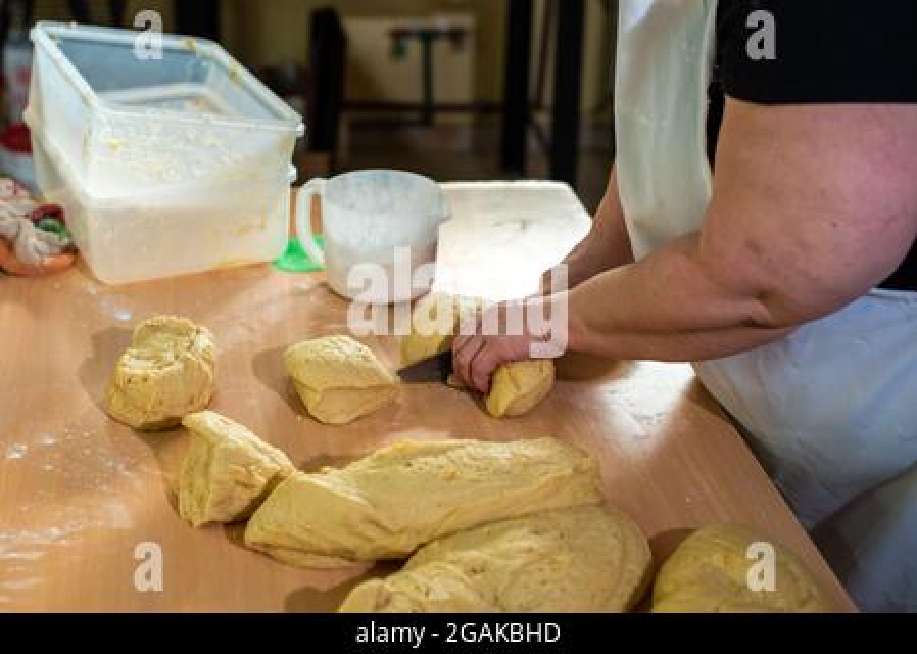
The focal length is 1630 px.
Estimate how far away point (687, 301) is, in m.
1.631
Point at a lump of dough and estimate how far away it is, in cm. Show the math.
Pixel: (417, 499)
Endpoints: (246, 532), (593, 462)
Apparent size = √((593 - 246)² + (532 - 462)²) = 354 px
Physical size ≈ 34.5 cm
Distance = focal length · physical size / apparent size = 1630 · 34.5 / 354 = 158.9 cm
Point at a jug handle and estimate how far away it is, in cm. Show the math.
Pixel: (307, 219)
Endpoints: (309, 180), (315, 262)
Apparent size = √((315 - 309)² + (262 - 180)²) = 82 px
Physical size ≈ 10.3 cm
Distance = focal length · physical size / apparent size = 1630 · 10.3 / 82 = 204.7 cm
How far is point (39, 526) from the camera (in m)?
1.594
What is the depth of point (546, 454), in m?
1.633
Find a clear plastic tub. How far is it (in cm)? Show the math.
Pixel: (158, 152)
Endpoints: (35, 64), (284, 244)
Apparent size = √((284 - 35)² + (244 - 64)²) = 307 px
Physical size ≈ 38.0 cm
Distance = focal length · physical size / apparent size = 1630 · 38.0 / 307 = 201.8 cm
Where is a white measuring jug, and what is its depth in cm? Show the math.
Pixel: (374, 231)
Endpoints: (297, 201), (436, 256)
Apparent size = √((436 - 297)² + (256 - 201)²) = 149 px
Physical size ≈ 18.2 cm
Distance = focal length · physical size / apparent size = 1630 · 18.2 / 149 = 199.1 cm
